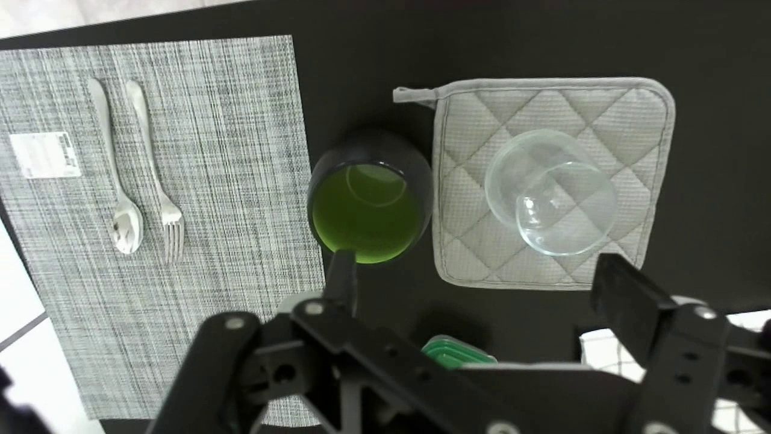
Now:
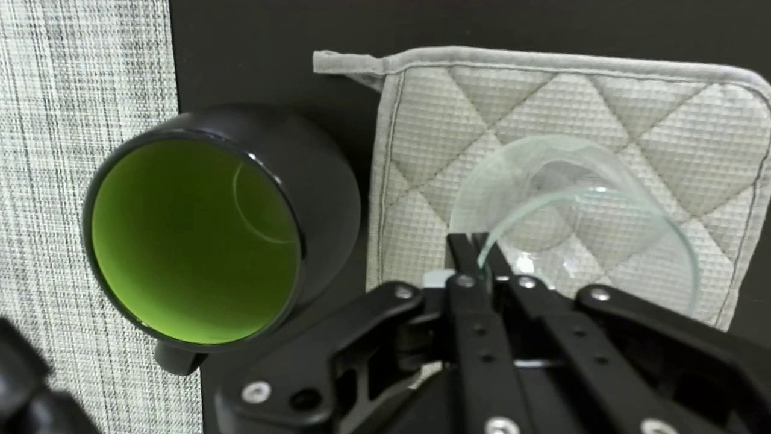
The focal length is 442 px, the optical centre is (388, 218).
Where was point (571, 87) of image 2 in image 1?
[549, 98]
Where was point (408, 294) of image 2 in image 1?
on the gripper
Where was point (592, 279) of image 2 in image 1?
[569, 208]
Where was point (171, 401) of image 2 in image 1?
hidden
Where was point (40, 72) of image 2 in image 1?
[213, 114]
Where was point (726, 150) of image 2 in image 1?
[641, 127]
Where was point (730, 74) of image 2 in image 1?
[641, 82]
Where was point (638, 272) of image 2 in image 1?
[595, 202]
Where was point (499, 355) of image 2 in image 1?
on the gripper
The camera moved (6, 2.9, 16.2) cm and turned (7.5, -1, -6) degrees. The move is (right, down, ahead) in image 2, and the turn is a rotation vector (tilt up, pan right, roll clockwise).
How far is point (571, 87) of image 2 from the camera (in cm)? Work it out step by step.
In image 1: (549, 98)
Lens distortion: small
Without the rotation = (549, 98) rotated by (-7.5, 1, 6) degrees = (562, 175)
Disparity in y = 175 - 87 = 88 px
Pixels from centre = 175 - 218 = -43 px
Depth = (focal length * move down - pixels from centre * move ahead) / disparity = (442 * 2.9 - (-43) * 16.2) / 88 = (1281.8 - (-696.6)) / 88 = 1978.4 / 88 = 22.5 cm
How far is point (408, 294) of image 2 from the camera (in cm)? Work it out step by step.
In image 1: it moves with the camera, so can't triangulate
Estimated depth ≈ 12.0 cm
